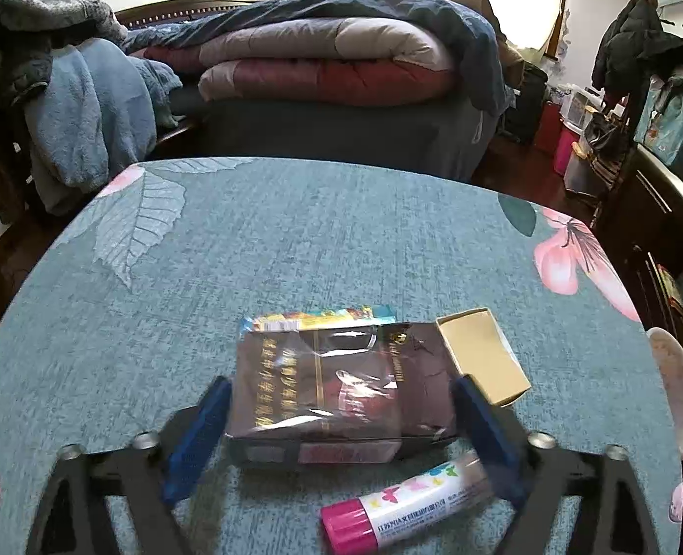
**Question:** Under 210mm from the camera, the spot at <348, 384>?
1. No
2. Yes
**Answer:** 2.

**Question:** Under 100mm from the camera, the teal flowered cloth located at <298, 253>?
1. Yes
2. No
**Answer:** 2.

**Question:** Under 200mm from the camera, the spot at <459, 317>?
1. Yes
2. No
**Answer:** 1.

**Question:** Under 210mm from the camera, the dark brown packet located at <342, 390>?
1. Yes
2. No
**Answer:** 1.

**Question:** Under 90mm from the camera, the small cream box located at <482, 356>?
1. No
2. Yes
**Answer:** 1.

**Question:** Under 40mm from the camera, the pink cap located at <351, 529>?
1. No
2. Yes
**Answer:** 1.

